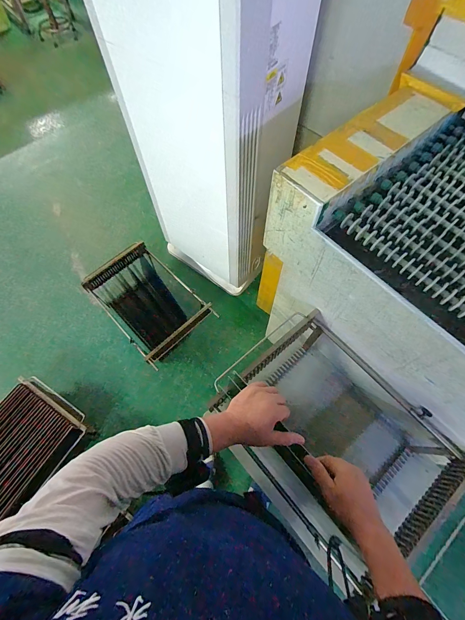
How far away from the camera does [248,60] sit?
0.693 m

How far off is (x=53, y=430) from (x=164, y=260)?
1.219 metres

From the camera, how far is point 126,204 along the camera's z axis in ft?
6.724

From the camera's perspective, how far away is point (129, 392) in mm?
1519

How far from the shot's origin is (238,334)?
1714 millimetres

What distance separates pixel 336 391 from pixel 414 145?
773 millimetres

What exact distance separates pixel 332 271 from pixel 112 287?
136.1 cm

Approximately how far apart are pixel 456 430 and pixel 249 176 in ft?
3.187

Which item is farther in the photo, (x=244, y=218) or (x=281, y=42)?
(x=244, y=218)

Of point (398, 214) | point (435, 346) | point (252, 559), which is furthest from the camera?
point (398, 214)

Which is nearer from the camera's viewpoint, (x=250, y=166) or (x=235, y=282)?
(x=250, y=166)

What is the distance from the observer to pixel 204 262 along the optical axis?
5.600 feet

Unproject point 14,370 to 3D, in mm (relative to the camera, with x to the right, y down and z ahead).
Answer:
(-1253, 348, 1657)

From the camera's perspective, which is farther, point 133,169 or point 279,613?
point 133,169

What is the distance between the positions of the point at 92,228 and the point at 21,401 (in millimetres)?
1194

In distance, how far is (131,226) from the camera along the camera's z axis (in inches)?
78.96

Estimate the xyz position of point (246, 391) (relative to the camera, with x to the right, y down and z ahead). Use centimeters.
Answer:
(2.6, 15.6, 55.2)

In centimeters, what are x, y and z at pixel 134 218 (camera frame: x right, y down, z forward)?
(-68.4, -64.0, 201.6)

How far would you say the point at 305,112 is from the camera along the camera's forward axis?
1132mm

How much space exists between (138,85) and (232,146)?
0.434 metres

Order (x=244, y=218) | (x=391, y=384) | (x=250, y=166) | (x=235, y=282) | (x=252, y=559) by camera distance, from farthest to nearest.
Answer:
(x=235, y=282), (x=244, y=218), (x=250, y=166), (x=391, y=384), (x=252, y=559)

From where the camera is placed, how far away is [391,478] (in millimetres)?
906

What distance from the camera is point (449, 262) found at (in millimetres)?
625
